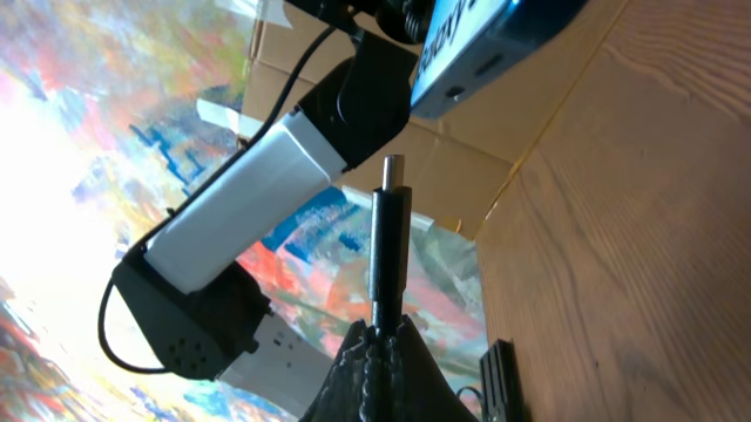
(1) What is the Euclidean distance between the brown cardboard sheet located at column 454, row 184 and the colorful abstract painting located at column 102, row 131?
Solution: Roughly 890 mm in a straight line.
